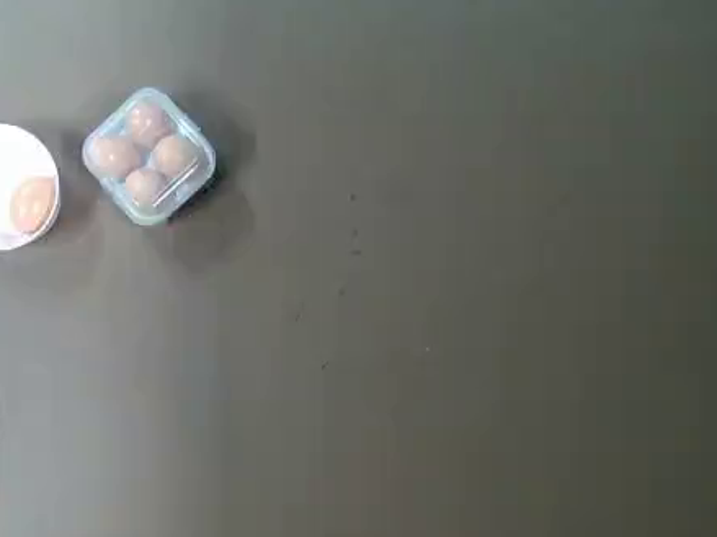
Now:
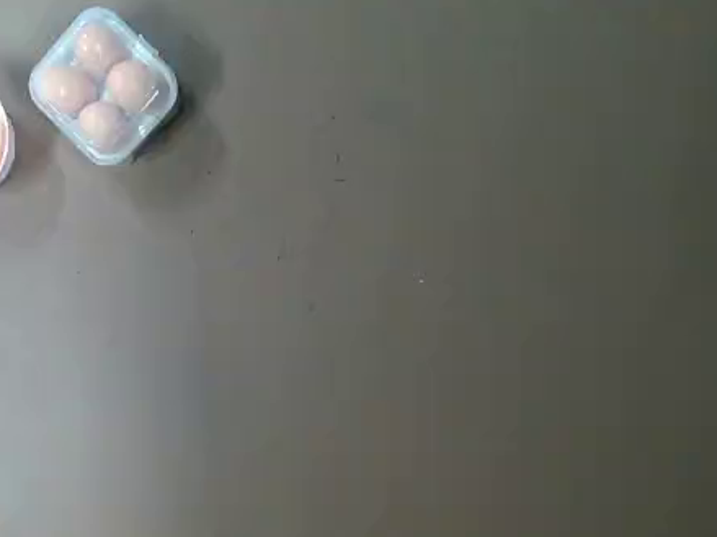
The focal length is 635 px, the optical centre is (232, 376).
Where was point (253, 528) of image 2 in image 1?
out of view
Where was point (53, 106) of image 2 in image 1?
[102, 170]
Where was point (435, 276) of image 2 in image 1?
[440, 344]
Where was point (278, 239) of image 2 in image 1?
[297, 302]
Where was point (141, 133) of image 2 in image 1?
[178, 198]
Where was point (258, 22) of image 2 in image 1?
[290, 110]
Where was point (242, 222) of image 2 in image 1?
[265, 285]
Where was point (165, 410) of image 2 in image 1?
[181, 456]
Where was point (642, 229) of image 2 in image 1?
[626, 313]
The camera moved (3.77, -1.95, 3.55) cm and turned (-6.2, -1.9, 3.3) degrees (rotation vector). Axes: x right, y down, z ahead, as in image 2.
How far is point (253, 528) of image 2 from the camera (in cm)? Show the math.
In image 1: out of view, so can't triangulate
Depth: about 63.5 cm
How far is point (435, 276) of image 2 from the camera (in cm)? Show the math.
In image 1: (440, 344)
Lens distortion: small
Corrected for the turn = (440, 344) rotated by (6.2, 1.9, -3.3) degrees = (462, 261)
Shift in x = 462 - 435 = 27 px
Pixels from centre = 462 - 232 = 230 px
Depth = (focal length * move right - pixels from centre * move ahead) / shift = (635 * 3.77 - 230 * 3.55) / 27 = (2393.95 - 816.5) / 27 = 1577.45 / 27 = 58.4 cm
